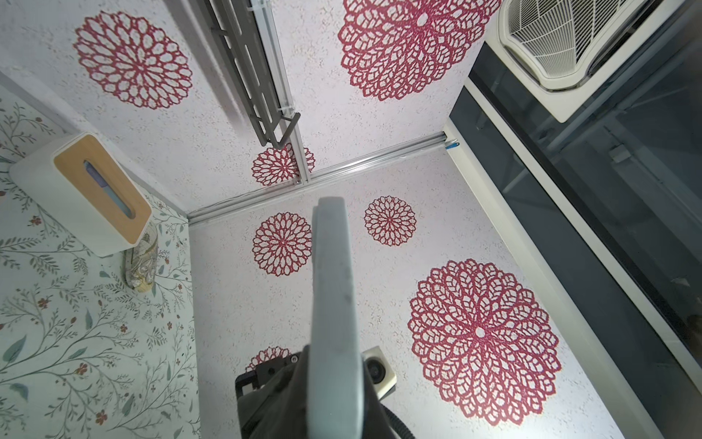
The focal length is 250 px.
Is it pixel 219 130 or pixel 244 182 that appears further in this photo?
pixel 244 182

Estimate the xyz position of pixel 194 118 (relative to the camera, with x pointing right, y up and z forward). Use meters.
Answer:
(-0.316, 0.217, 0.577)

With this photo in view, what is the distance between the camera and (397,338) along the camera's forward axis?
685mm

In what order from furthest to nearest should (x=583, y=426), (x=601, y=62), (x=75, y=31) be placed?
(x=601, y=62) > (x=583, y=426) > (x=75, y=31)

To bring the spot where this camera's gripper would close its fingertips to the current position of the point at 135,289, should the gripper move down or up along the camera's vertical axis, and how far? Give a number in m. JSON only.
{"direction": "down", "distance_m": 0.082}

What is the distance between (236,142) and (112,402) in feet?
1.814

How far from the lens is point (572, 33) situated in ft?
4.429

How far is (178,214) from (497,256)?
981 mm

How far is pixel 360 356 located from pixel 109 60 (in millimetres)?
620

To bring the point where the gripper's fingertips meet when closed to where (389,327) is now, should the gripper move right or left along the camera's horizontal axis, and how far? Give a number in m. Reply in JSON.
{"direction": "right", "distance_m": 0.168}

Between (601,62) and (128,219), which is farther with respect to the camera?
(601,62)

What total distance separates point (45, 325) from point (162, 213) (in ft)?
1.235

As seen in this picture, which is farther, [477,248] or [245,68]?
[477,248]

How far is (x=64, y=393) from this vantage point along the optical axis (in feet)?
1.101

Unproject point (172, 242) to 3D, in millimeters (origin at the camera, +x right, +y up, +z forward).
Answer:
(-436, -65, 684)

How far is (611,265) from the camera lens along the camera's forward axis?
4.884ft

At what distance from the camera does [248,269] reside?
0.798 metres

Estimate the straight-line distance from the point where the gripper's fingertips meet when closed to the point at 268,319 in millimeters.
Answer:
705

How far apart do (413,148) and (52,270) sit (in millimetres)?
950

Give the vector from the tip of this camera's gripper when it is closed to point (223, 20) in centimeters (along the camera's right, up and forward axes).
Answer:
(-15.0, 31.2, 25.4)

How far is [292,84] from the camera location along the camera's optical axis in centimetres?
57.4

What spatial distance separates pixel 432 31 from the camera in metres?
0.564

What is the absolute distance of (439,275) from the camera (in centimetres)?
74.0

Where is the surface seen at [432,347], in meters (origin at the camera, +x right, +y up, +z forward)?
(0.279, -0.331, 0.668)

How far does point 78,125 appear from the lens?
1.635 feet

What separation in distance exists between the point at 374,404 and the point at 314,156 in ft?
2.554

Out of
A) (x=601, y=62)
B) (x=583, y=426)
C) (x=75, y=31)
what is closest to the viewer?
(x=75, y=31)
